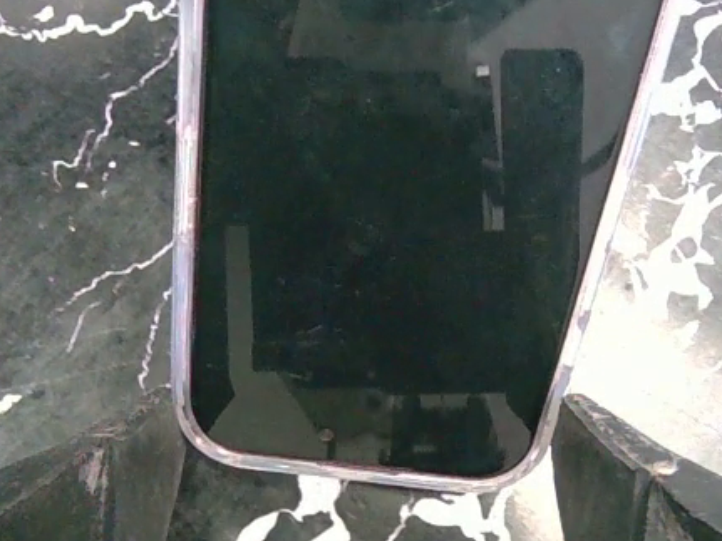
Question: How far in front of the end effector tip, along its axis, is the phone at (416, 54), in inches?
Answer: approximately 1.3 inches

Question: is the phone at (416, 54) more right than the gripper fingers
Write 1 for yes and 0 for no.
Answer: 1

